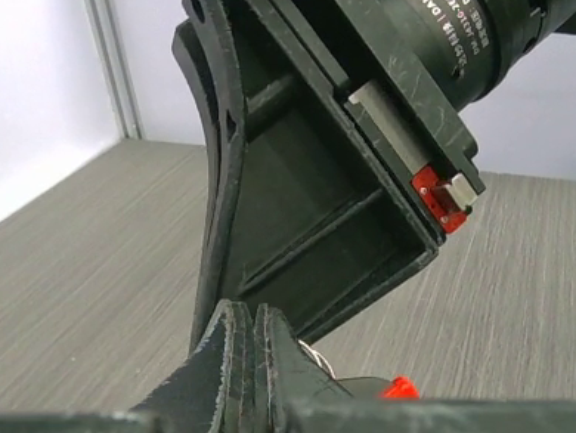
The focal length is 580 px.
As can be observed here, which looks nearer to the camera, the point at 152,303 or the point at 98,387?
the point at 98,387

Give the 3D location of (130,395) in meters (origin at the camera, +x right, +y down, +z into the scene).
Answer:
(-0.122, 0.138, 0.438)

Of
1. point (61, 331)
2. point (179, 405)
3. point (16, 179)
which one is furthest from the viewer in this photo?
point (16, 179)

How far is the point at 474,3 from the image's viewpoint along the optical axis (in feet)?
0.564

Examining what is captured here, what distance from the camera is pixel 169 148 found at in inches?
33.74

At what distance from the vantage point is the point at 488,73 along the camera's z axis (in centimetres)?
18.2

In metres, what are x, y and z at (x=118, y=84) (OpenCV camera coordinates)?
(-0.264, -0.205, 0.906)

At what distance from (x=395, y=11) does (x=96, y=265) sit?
505mm

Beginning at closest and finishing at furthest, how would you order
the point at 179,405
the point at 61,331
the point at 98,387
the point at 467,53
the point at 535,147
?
the point at 179,405, the point at 467,53, the point at 98,387, the point at 61,331, the point at 535,147

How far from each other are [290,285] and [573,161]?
63.8 cm

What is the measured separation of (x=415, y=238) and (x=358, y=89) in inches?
1.69

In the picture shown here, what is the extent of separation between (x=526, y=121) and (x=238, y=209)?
2.026ft

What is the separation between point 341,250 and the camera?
16.3 cm

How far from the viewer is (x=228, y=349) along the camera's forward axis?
0.354 feet

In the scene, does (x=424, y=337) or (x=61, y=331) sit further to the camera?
(x=61, y=331)

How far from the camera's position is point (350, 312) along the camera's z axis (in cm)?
16.2

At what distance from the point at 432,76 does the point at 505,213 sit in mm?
485

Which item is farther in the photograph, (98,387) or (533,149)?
(533,149)

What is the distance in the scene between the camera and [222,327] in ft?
0.404

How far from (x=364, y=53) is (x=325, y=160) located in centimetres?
2.9

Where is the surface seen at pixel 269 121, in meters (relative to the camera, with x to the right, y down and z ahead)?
(-0.005, -0.025, 0.157)

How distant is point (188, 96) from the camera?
888 millimetres

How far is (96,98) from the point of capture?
0.883 m
